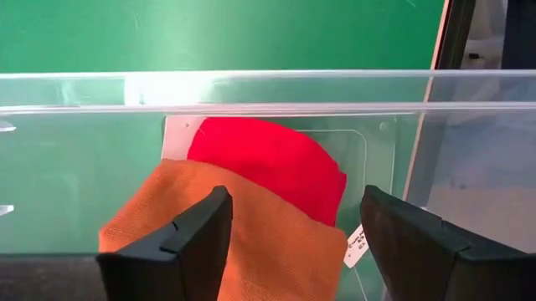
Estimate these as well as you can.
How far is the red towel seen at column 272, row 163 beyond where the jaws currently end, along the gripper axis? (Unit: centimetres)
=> 9.2 centimeters
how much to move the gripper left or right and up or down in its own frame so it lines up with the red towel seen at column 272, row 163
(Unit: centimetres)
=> 0.9 centimeters left, 2.1 centimeters down
